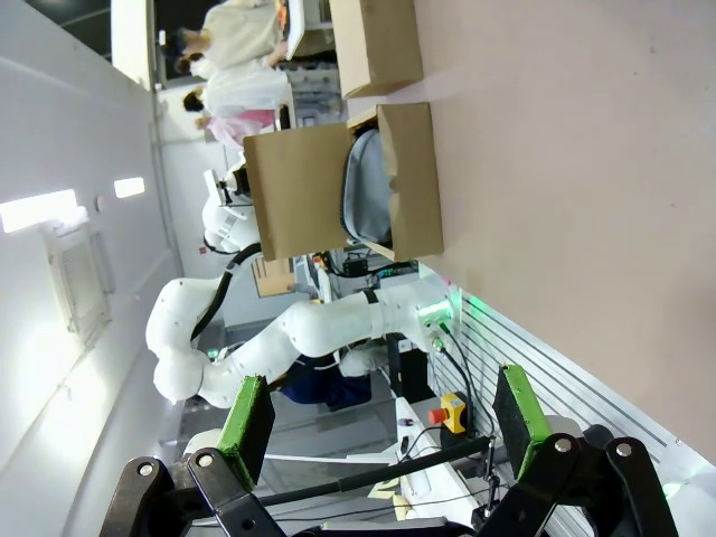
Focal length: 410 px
### Depth of the box at <411, 179> from the viewer?
A) 2.32 m
B) 4.54 m
C) 1.19 m
D) 0.61 m
D

### Work out how far the point at <650, 442> is from the camera's viewpoint.
A) 0.40 m
B) 0.85 m
A

### i need the depth for the point at <604, 365>
A) 0.33 m
B) 0.17 m
A

### the camera and the point at <147, 384> more than 2 m apart?
A) No
B) Yes
B

### How far back from the lens is the point at <418, 363>?
A) 1.56 m
B) 2.41 m
C) 3.72 m
B

### Along the viewing direction, how far away is the point at <595, 133>?
A) 0.44 m
B) 0.29 m
B

### Checking: how far is the point at <116, 167> from my camera right now?
A) 3.29 m
B) 1.64 m
A

### Check whether the distance from the camera to the point at <99, 417> is below 4 m.
A) No
B) Yes
B

